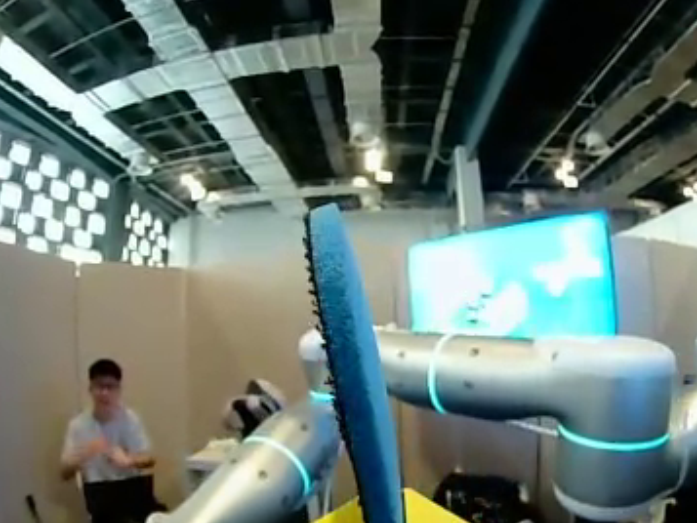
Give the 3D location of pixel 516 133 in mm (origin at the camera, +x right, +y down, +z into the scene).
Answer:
(2495, -2057, 5795)

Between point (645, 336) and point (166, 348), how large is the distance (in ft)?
10.17

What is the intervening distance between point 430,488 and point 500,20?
4.70 m

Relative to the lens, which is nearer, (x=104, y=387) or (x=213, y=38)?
(x=104, y=387)

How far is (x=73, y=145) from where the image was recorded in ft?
17.60

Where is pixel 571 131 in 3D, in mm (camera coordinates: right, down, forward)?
(3354, -2171, 5571)

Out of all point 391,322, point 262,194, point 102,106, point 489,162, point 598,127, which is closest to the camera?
point 391,322

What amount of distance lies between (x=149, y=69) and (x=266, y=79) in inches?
62.79

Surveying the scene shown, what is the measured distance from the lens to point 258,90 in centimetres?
534.2

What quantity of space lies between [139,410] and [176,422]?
0.955ft

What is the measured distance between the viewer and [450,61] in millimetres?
4869

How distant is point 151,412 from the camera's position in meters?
2.42

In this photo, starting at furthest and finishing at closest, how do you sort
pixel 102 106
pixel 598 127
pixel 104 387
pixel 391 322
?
pixel 598 127 → pixel 102 106 → pixel 391 322 → pixel 104 387

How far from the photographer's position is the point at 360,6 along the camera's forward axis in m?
3.60

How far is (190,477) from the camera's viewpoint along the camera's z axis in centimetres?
197.8

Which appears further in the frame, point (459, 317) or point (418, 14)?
point (418, 14)

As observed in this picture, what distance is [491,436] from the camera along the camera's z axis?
200.7 centimetres

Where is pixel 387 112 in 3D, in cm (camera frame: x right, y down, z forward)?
(53.3, -226.2, 592.1)

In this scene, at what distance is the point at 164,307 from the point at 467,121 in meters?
4.82

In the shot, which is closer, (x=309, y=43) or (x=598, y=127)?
(x=309, y=43)

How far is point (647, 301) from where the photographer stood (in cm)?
200.6

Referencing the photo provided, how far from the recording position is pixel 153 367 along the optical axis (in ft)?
8.24

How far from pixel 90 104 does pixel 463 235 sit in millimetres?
5236
